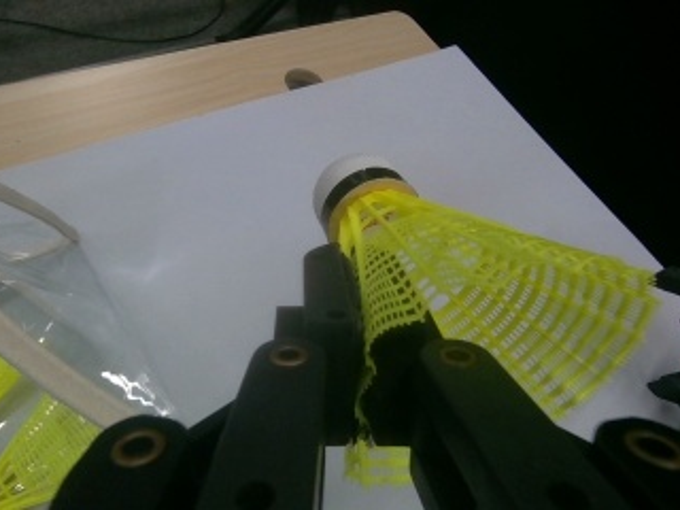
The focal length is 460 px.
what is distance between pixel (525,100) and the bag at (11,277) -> 1.075 metres
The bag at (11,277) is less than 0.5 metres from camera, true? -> Yes
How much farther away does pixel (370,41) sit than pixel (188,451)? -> 0.563 metres
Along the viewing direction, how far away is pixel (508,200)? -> 0.538 metres
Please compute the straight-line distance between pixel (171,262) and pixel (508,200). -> 0.379 metres
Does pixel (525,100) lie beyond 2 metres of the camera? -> No
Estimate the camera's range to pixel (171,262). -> 0.351 metres
